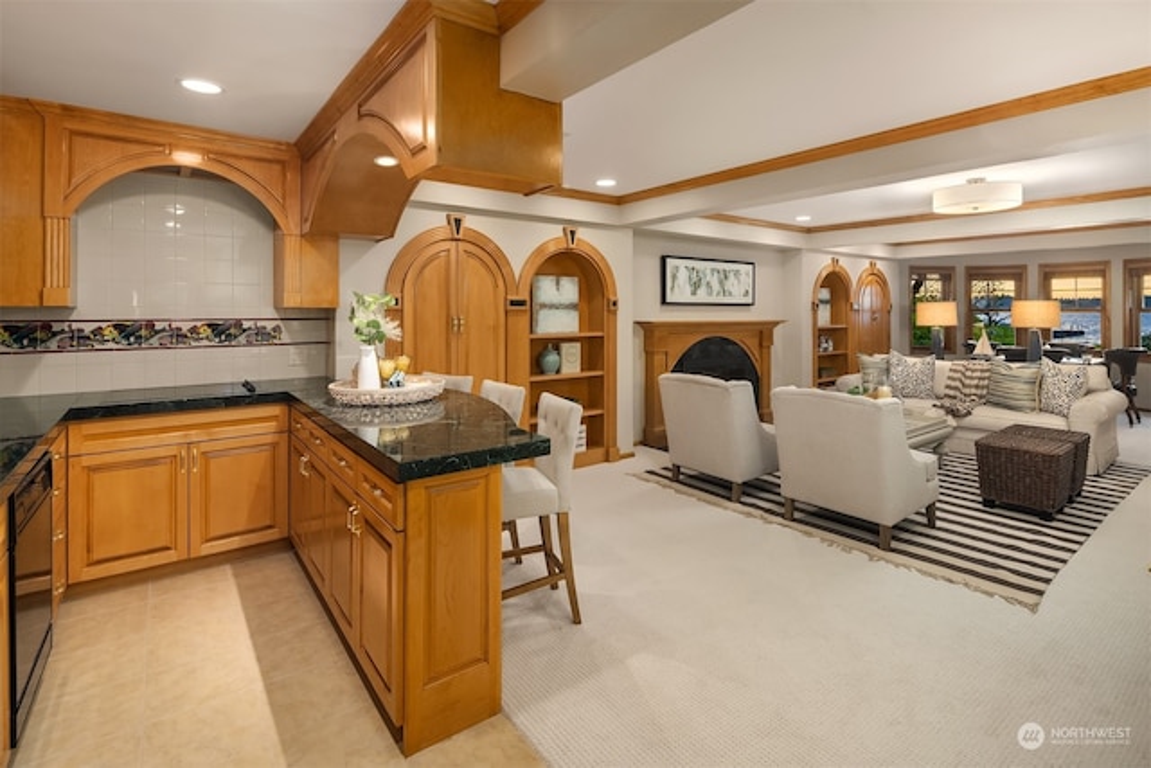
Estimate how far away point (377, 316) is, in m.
3.17
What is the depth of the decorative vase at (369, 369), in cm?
308.2
